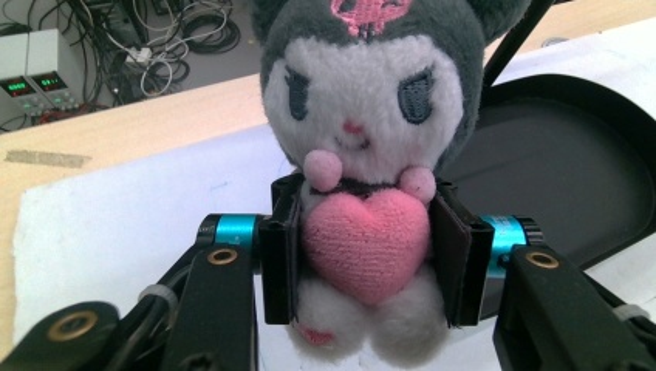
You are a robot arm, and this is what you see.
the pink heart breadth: 2.6cm.
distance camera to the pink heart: 6.7cm.
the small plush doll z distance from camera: 6.0cm.
